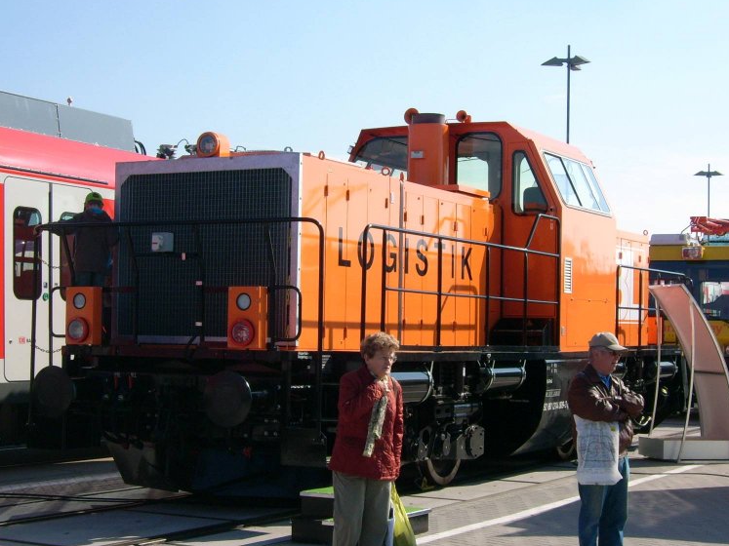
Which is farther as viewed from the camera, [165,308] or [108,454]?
[108,454]

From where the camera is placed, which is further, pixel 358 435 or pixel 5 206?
pixel 5 206

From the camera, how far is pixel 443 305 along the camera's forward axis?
1107 centimetres

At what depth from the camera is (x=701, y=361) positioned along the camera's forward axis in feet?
45.7

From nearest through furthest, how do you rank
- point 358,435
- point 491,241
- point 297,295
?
point 358,435 < point 297,295 < point 491,241

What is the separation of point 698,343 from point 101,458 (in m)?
7.90

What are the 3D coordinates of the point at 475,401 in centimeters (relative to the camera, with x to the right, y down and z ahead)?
(116, 134, 1116)

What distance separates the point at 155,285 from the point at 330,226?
1738 mm

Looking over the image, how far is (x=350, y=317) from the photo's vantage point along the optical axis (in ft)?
32.5

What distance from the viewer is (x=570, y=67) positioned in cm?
2531

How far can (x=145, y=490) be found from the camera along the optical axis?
10.9 meters

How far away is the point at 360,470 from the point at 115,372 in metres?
3.80

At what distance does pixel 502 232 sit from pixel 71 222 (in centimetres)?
491

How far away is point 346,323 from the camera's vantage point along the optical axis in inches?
387

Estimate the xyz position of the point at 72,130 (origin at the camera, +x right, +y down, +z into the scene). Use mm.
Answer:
(-3883, -1902, 14183)

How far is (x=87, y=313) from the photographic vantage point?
9.69 meters

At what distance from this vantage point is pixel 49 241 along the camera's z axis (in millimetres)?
12324

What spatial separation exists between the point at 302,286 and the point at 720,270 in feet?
46.3

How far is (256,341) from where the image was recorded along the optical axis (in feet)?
28.9

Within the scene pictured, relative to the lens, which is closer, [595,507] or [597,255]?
[595,507]

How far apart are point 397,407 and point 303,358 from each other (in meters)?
2.48

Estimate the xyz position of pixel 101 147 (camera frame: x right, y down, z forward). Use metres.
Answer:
(-3.52, -1.68, 14.24)

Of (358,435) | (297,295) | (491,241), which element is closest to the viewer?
(358,435)
